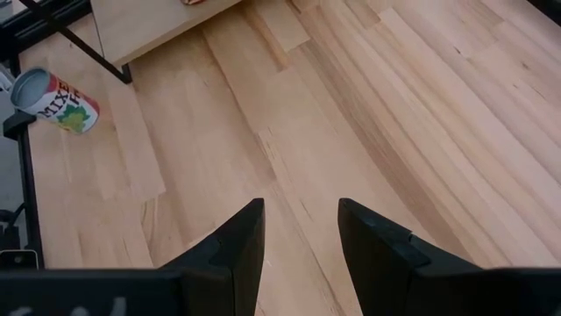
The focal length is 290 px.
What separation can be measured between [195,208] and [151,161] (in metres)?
0.102

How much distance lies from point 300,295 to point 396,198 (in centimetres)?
15.0

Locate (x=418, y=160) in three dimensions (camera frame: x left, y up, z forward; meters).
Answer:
(-0.162, 0.000, 0.326)

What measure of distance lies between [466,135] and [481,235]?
11.1cm

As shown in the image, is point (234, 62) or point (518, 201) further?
point (234, 62)

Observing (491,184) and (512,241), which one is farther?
(491,184)

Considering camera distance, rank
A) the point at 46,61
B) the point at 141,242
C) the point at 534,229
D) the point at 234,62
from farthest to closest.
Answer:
the point at 46,61, the point at 234,62, the point at 141,242, the point at 534,229

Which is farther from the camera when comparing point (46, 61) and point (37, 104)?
point (46, 61)

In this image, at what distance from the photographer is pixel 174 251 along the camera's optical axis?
0.350 meters

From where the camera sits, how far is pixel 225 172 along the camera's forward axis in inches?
14.61

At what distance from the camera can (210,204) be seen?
1.183 ft

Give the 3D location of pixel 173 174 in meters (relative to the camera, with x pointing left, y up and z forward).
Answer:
(0.141, -0.019, 0.386)

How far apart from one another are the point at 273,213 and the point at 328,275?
0.092 meters

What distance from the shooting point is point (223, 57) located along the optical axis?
1.426 ft

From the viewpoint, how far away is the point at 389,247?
67mm

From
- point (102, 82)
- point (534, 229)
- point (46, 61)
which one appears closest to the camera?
point (534, 229)

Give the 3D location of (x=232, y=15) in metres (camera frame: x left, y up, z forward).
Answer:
(0.073, 0.235, 0.459)

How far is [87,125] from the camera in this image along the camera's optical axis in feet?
1.438

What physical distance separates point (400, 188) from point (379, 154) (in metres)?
0.046

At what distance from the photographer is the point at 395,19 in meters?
0.393

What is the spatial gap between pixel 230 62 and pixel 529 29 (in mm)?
391

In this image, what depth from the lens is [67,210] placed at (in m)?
0.404

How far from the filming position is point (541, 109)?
316 mm
